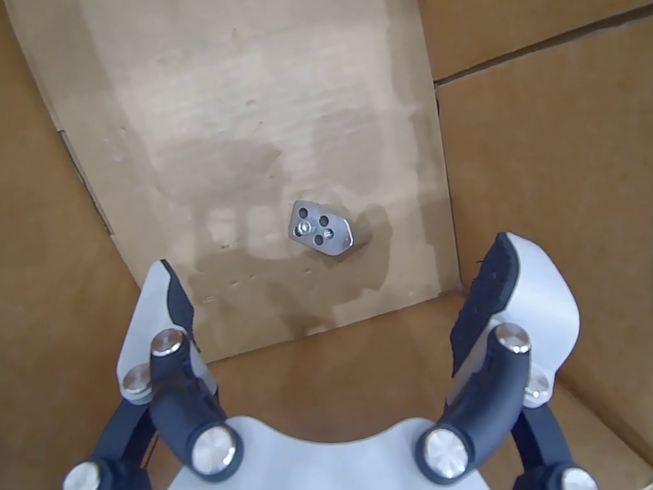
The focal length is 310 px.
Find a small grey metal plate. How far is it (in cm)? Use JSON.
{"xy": [320, 228], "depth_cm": 18.3}
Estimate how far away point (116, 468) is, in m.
0.065
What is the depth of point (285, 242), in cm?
20.2
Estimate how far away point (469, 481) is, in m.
0.050
